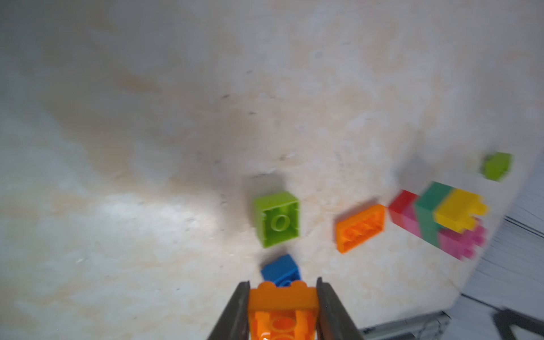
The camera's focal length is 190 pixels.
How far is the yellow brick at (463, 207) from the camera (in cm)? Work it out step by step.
Real span ≈ 3.6 cm
Edge pixels: (447, 227), (475, 194)
Span in pixels = √((475 − 447)² + (227 − 194)²) = 43 px
Depth = focal length × real span ÷ span in pixels = 190 × 3.6 ÷ 43 = 15.9 cm
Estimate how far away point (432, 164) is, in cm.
24.5
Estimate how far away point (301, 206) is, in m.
0.173
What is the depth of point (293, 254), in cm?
18.7
